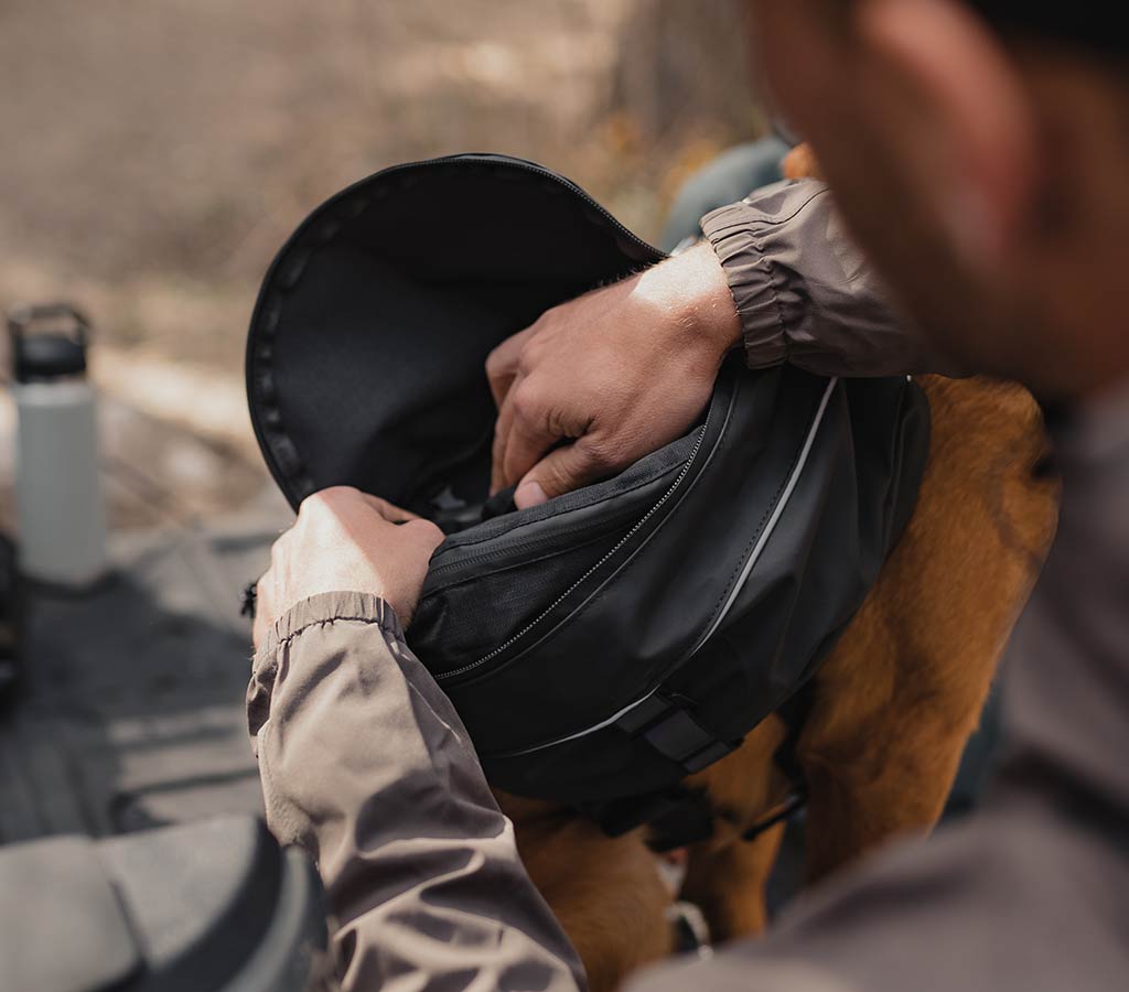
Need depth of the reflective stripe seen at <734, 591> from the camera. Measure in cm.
89.5

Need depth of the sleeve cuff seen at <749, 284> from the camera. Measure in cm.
91.5

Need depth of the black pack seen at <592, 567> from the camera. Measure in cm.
88.5

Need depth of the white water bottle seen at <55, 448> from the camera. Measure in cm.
182.8

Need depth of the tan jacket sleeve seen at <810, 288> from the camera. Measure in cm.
90.9

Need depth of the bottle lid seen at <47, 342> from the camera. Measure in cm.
181.7

